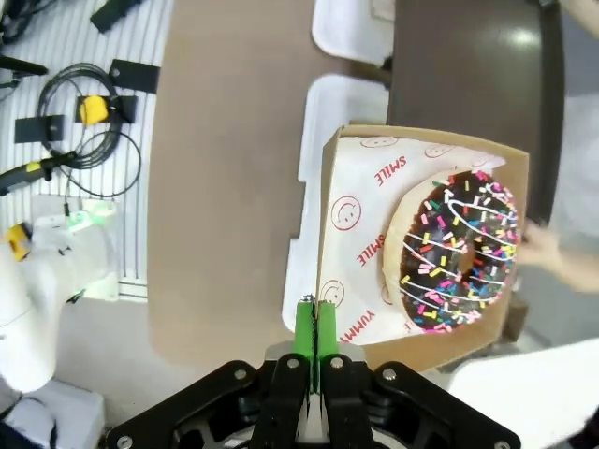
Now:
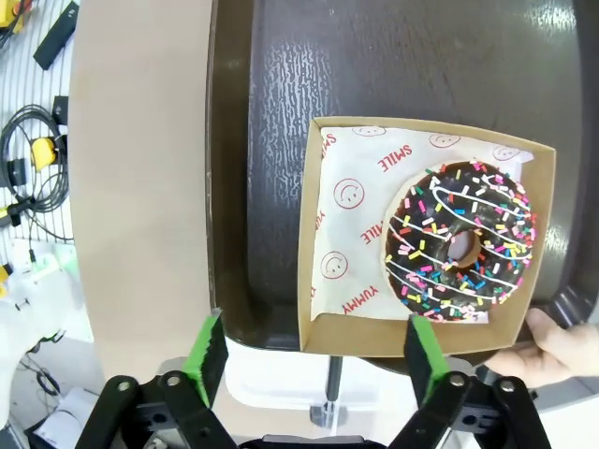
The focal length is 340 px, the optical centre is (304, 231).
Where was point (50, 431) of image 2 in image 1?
[18, 420]
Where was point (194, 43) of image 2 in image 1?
[287, 38]
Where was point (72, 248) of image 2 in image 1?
[111, 204]
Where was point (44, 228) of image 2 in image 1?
[78, 185]
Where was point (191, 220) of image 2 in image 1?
[270, 171]
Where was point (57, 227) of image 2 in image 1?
[94, 184]
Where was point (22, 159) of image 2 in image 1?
[62, 116]
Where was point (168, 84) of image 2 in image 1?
[264, 65]
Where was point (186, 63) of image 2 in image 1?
[280, 51]
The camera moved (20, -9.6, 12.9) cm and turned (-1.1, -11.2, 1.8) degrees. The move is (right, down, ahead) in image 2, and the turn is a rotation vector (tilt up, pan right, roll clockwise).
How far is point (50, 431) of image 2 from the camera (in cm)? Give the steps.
In image 1: (18, 420)
Lens distortion: too large to triangulate
Depth by eye ≈ 123.1 cm
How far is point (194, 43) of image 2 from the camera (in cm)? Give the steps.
In image 1: (287, 38)
Lens distortion: too large to triangulate
Depth by eye ≈ 37.1 cm
